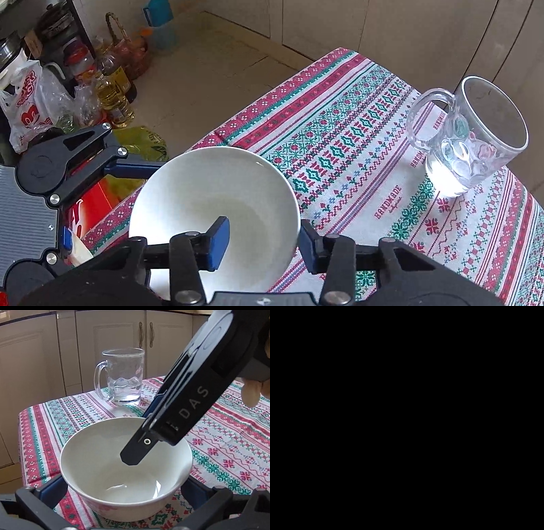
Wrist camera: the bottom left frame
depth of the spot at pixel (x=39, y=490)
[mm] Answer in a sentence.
It's about 93 mm away.
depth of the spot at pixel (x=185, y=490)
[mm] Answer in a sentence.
It's about 123 mm away.
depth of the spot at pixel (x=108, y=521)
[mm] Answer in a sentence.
It's about 149 mm away.
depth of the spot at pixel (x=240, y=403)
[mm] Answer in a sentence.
It's about 368 mm away.
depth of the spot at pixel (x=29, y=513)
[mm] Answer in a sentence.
It's about 69 mm away.
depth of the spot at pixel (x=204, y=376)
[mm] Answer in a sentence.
It's about 84 mm away.
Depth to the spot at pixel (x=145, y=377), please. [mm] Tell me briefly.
1076 mm or so.
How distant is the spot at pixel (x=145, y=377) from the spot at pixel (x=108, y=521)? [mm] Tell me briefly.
Just about 989 mm.
